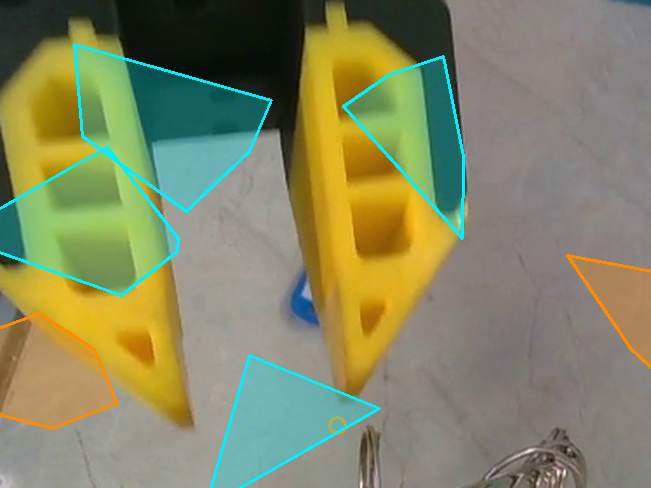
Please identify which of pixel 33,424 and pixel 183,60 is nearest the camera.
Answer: pixel 183,60
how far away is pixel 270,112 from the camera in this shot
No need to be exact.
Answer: approximately 16cm
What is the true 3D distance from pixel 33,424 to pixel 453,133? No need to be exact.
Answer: approximately 21cm
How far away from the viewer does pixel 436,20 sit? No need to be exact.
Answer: approximately 12cm
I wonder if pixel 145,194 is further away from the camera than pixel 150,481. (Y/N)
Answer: N
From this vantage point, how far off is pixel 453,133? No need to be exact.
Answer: approximately 12cm
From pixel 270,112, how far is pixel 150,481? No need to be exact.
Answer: approximately 15cm
